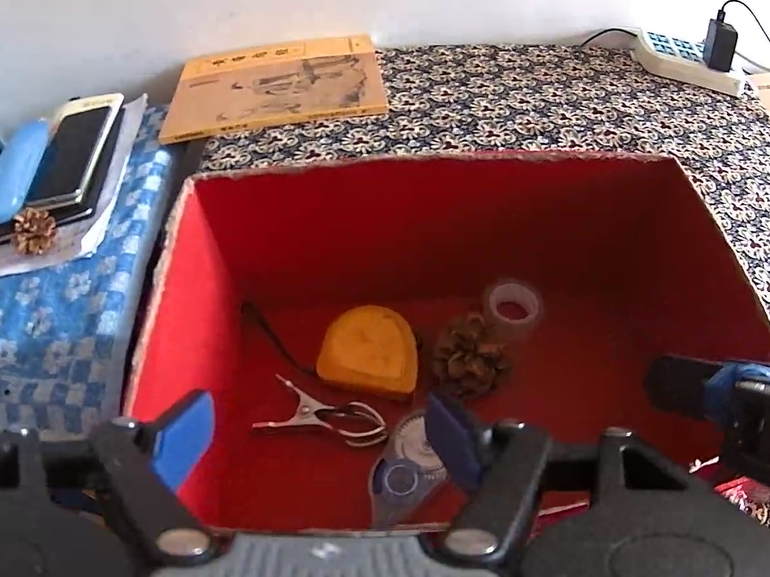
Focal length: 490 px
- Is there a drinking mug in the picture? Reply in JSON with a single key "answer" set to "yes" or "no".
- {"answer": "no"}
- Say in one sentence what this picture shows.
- A gripper's dark jaws reach over an open red box holding a few small items, with patterned cloths and other belongings around it.
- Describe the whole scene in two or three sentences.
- An open box with a red inside holds a yellow tape measure, a pinecone, a roll of tape, a metal clip and a correction tape dispenser. Behind it, a yellowish book and a white power strip lie on a dark floral cloth, while a phone and another pinecone sit on papers over a blue cloth at the left. Black gripper parts with blue pads fill the bottom of the view.
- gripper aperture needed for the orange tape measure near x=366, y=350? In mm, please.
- 60 mm
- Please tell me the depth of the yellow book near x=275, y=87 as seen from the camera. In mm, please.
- 537 mm
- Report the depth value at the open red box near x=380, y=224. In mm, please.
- 288 mm
